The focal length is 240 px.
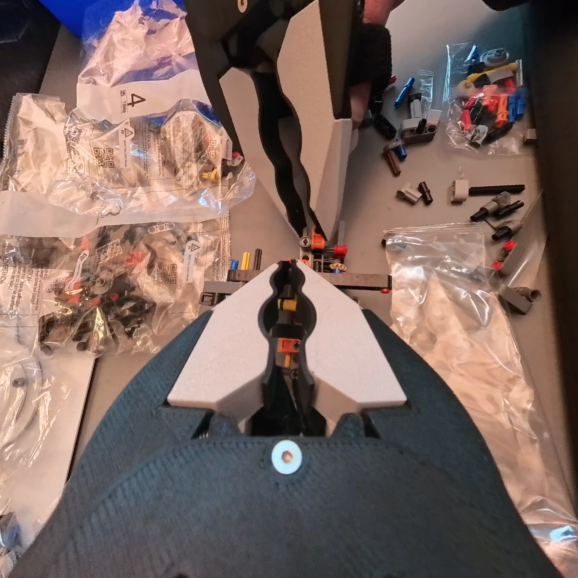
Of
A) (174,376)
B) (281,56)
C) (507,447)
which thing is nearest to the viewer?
(174,376)

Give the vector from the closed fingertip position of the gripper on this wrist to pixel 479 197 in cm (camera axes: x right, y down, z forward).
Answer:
(13.2, -4.8, 1.7)

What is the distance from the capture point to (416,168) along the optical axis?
0.595 ft

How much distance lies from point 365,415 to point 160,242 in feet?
0.675

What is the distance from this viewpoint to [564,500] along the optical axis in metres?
0.127

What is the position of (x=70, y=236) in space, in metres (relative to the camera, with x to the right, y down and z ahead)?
(-0.199, -0.048, 0.221)

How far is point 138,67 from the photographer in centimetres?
23.6

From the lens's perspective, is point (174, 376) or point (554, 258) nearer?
point (174, 376)

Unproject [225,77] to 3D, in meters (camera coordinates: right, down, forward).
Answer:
(-0.034, -0.115, 0.131)

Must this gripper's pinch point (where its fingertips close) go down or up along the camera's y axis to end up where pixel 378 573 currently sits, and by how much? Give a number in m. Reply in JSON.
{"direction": "down", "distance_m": 0.058}

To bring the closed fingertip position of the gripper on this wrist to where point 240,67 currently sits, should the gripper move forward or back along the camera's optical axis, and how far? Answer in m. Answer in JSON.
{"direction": "back", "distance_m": 0.021}

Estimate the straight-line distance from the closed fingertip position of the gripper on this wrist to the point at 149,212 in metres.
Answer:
0.144

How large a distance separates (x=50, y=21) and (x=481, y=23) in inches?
19.23

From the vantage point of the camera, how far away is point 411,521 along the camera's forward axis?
0.135ft

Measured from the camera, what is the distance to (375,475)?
4.7 cm

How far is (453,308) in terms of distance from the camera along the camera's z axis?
0.155 metres

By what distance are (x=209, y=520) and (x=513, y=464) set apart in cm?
17.5

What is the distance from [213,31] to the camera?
0.393 ft

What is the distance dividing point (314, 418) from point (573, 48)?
0.948 feet

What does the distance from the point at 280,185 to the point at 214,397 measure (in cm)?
12.5

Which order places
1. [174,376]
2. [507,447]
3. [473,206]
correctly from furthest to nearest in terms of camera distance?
[473,206] > [507,447] > [174,376]

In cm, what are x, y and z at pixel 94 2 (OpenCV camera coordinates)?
(-21.5, -31.6, 26.8)

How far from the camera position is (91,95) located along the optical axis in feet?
0.756

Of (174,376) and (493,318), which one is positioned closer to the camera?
(174,376)

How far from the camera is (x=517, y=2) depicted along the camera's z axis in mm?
165

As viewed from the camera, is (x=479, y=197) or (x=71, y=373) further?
(x=71, y=373)

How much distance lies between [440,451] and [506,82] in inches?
10.02
